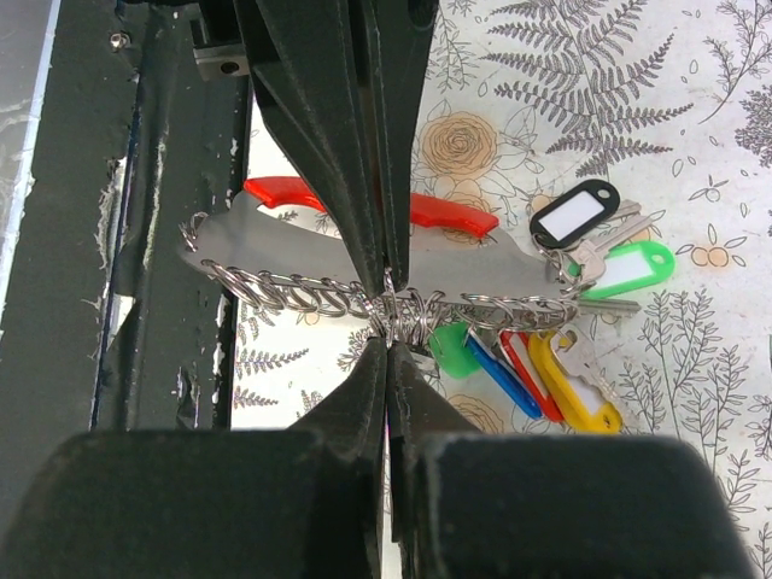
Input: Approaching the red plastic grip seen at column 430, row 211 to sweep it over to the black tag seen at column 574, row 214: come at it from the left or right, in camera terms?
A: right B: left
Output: B: left
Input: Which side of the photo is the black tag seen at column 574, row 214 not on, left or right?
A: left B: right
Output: A: left
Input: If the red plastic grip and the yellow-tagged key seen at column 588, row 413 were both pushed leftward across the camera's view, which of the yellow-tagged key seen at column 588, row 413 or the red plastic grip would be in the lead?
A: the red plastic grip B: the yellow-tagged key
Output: A: the red plastic grip
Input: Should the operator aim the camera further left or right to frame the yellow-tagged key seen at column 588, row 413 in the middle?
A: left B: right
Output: B: right
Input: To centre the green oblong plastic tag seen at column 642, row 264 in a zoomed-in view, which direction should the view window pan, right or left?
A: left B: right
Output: B: right
